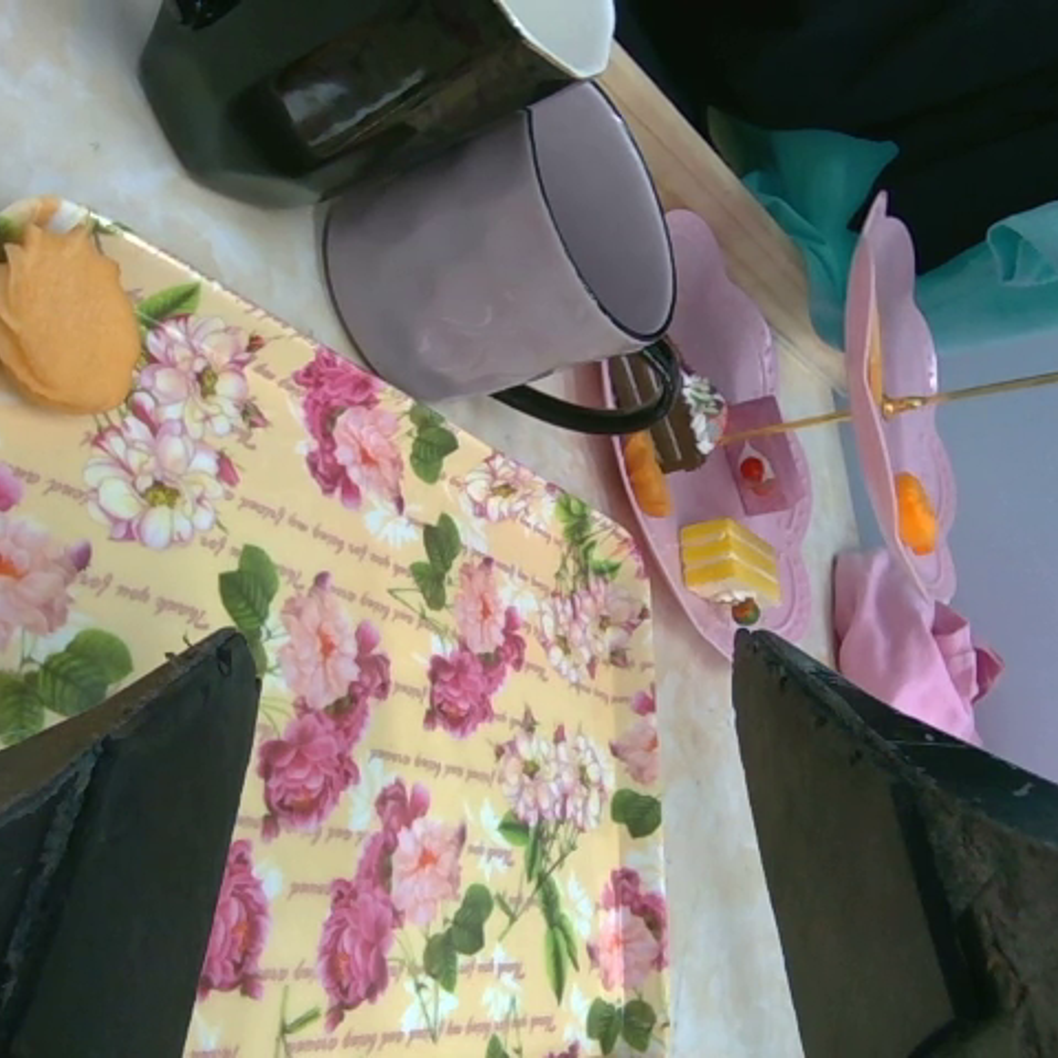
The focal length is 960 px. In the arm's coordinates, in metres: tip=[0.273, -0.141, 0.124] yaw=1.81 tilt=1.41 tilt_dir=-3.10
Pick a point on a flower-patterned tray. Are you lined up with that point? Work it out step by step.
Flower-patterned tray: pixel (272, 505)
Spot straight below the gripper: (100, 747)
Gap right in the image ~ 0.035 m
Gap up in the image ~ 0.073 m
Image right, in the arm's axes = (cos(yaw), sin(yaw)) = (cos(1.81), sin(1.81)) = (-0.237, 0.972)
Image up, in the arm's axes = (-sin(yaw), cos(yaw)) = (-0.972, -0.237)
Move = gap right * image right + gap up * image up = 0.035 * (-0.237, 0.972) + 0.073 * (-0.972, -0.237) = (-0.079, 0.017) m
Goal = tip + move = (0.273, -0.141) + (-0.079, 0.017) = (0.194, -0.124) m
Length of the move = sqrt((-0.079)**2 + 0.017**2) = 0.081 m
Lined up (within 0.02 m)? 0.081 >= 0.02, so no
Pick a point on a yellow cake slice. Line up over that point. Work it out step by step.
Yellow cake slice: pixel (726, 556)
Spot straight below the gripper: (100, 747)
Gap right in the image ~ 0.293 m
Gap up in the image ~ 0.144 m
Image right, in the arm's axes = (cos(yaw), sin(yaw)) = (cos(1.81), sin(1.81)) = (-0.237, 0.972)
Image up, in the arm's axes = (-sin(yaw), cos(yaw)) = (-0.972, -0.237)
Move = gap right * image right + gap up * image up = 0.293 * (-0.237, 0.972) + 0.144 * (-0.972, -0.237) = (-0.209, 0.251) m
Goal = tip + move = (0.273, -0.141) + (-0.209, 0.251) = (0.064, 0.110) m
Length of the move = sqrt((-0.209)**2 + 0.251**2) = 0.327 m
Lined up already (within 0.02 m)? 0.327 >= 0.02, so no
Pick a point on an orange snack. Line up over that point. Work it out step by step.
Orange snack: pixel (660, 494)
Spot straight below the gripper: (100, 747)
Gap right in the image ~ 0.244 m
Gap up in the image ~ 0.160 m
Image right, in the arm's axes = (cos(yaw), sin(yaw)) = (cos(1.81), sin(1.81)) = (-0.237, 0.972)
Image up, in the arm's axes = (-sin(yaw), cos(yaw)) = (-0.972, -0.237)
Move = gap right * image right + gap up * image up = 0.244 * (-0.237, 0.972) + 0.160 * (-0.972, -0.237) = (-0.213, 0.199) m
Goal = tip + move = (0.273, -0.141) + (-0.213, 0.199) = (0.060, 0.058) m
Length of the move = sqrt((-0.213)**2 + 0.199**2) = 0.291 m
Lined up already (within 0.02 m)? 0.291 >= 0.02, so no
